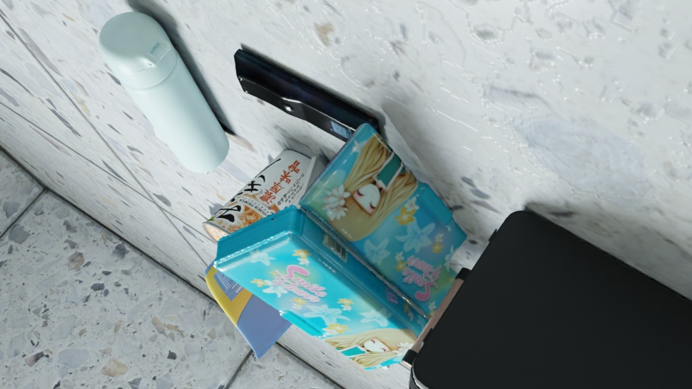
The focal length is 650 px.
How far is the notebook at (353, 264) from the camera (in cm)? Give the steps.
Edges: (300, 202), (410, 345)
Physical size across the view ~ 19.6 cm
Size in pixels = sqrt((410 - 300)**2 + (345 - 202)**2) = 180 px
Depth = focal length * physical size / size in pixels = 650 * 19.6 / 180 = 70.8 cm
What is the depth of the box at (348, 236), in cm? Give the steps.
Edges: (289, 321), (430, 186)
Physical size across the view ~ 17.6 cm
Size in pixels = sqrt((430 - 289)**2 + (321 - 186)**2) = 195 px
Depth = focal length * physical size / size in pixels = 650 * 17.6 / 195 = 58.7 cm
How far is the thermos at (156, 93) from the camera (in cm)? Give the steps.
Edges: (114, 16), (216, 168)
Physical size across the view ~ 19.8 cm
Size in pixels = sqrt((216 - 114)**2 + (168 - 16)**2) = 183 px
Depth = focal length * physical size / size in pixels = 650 * 19.8 / 183 = 70.3 cm
